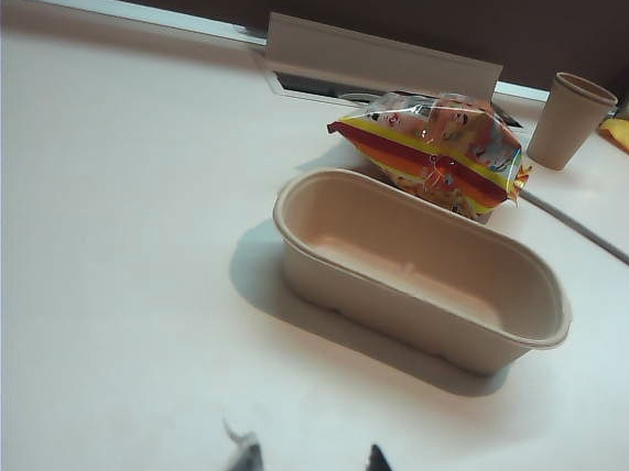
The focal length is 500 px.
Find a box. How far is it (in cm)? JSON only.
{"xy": [365, 300], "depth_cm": 28.7}
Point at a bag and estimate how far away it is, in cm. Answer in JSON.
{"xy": [434, 152], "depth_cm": 41.4}
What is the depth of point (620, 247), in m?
0.52
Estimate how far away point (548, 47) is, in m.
0.81
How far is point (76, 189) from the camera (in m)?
0.32
